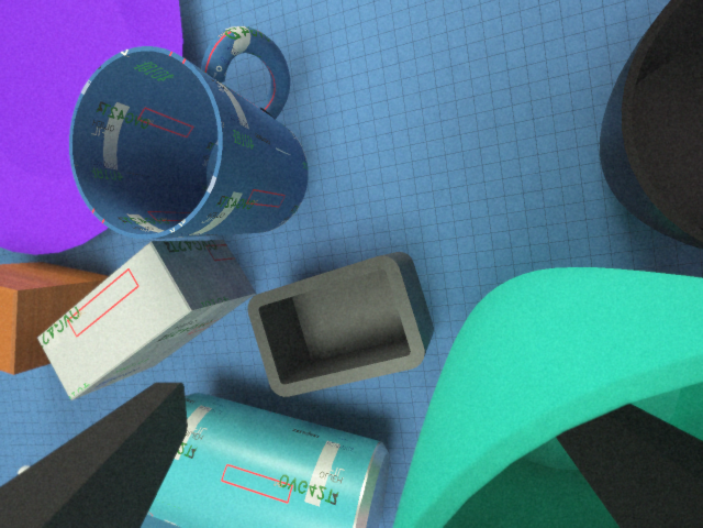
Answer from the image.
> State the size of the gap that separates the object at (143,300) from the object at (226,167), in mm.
About 8 mm
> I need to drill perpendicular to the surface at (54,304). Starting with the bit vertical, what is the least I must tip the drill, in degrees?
About 90 degrees
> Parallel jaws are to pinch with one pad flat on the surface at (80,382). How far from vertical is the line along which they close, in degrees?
About 1 degree
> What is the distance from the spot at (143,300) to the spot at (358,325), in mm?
About 112 mm
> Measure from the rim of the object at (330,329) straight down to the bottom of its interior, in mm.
About 40 mm
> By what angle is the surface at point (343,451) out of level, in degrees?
About 77 degrees
